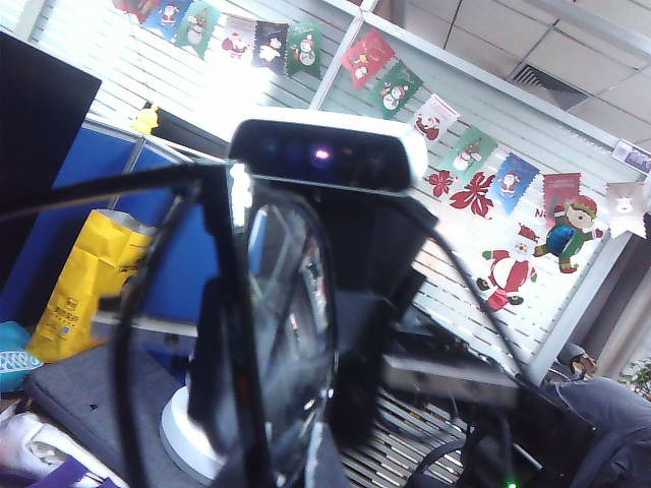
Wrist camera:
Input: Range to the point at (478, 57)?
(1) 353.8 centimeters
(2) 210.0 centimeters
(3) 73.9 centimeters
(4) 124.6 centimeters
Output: 1
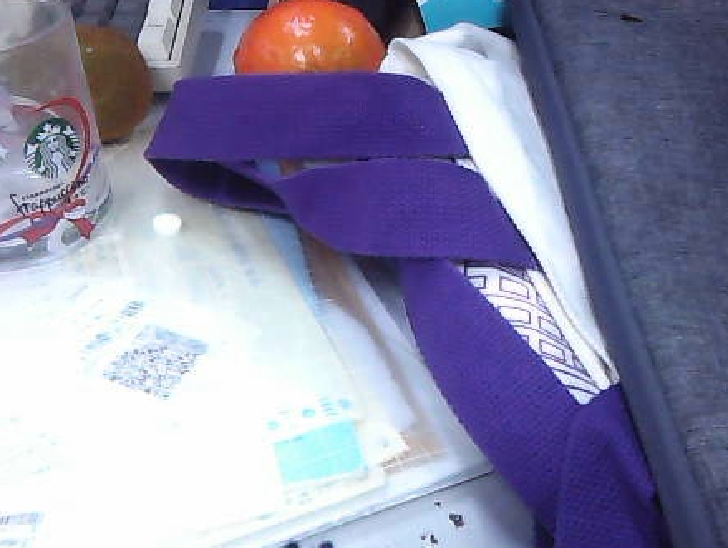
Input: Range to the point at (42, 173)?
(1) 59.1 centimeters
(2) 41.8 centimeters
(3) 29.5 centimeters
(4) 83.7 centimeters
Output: 3
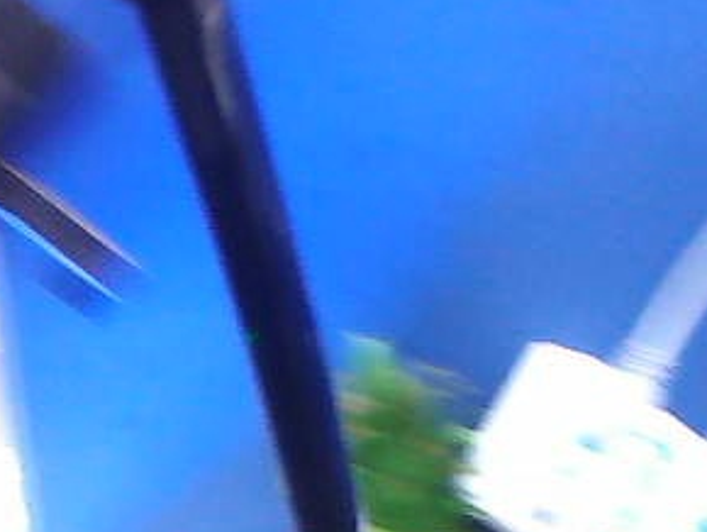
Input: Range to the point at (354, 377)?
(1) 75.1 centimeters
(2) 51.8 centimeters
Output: 2
